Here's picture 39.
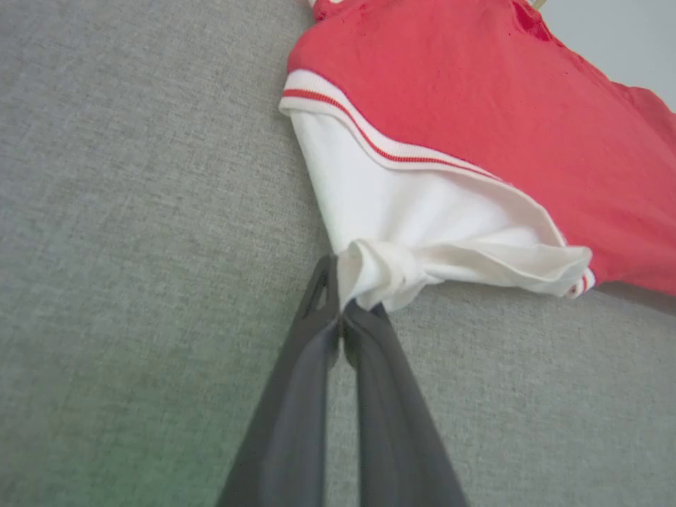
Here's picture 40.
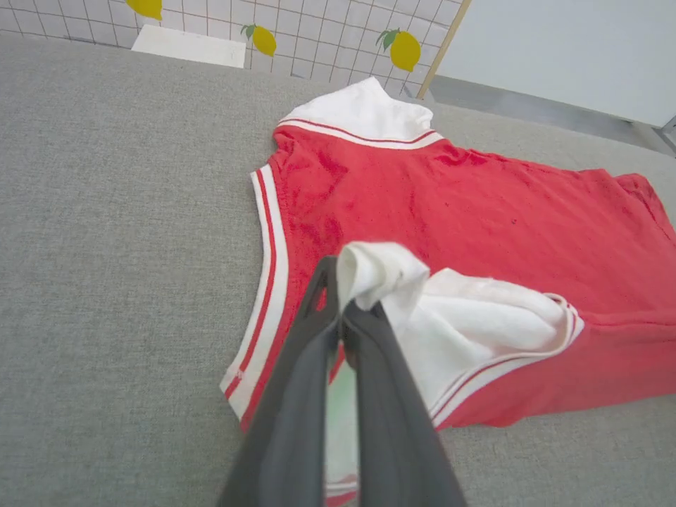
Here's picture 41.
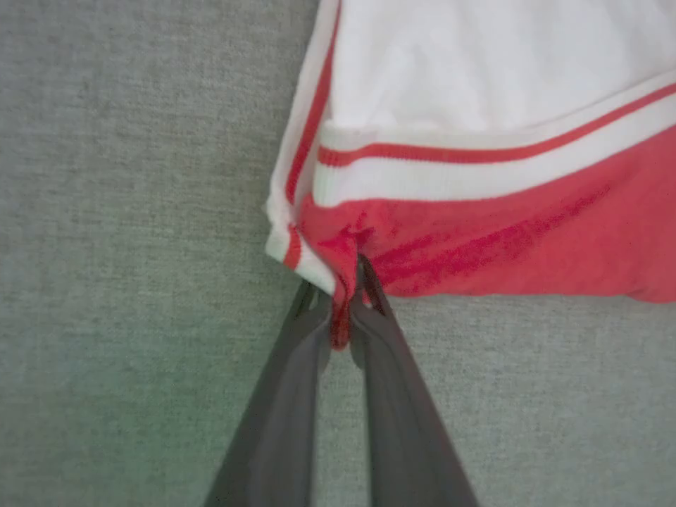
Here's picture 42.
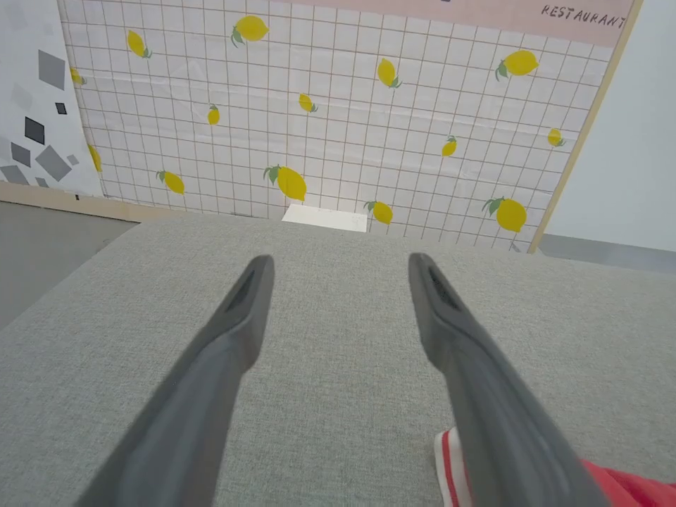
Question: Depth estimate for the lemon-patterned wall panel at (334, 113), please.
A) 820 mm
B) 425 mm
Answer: A)

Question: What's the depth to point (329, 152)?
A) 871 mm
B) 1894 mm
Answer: A)

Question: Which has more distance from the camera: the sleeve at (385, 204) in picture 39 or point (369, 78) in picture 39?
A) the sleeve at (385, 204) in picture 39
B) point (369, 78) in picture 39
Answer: B)

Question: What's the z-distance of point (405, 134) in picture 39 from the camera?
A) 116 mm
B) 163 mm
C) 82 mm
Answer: B)

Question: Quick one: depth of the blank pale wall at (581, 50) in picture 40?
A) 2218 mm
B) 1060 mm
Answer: B)

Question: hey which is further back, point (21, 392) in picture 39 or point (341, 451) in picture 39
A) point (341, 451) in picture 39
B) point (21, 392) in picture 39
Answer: A)

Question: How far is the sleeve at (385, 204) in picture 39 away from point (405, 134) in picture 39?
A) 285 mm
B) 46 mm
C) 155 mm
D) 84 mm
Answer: B)

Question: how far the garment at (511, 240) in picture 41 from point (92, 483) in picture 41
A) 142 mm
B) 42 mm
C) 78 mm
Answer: A)

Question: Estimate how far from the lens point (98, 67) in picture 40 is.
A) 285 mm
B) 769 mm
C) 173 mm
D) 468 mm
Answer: A)

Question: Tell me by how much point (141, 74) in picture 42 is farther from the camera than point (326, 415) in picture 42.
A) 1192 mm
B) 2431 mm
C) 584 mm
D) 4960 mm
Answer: C)

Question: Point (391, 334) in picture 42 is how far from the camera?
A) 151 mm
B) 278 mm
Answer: B)

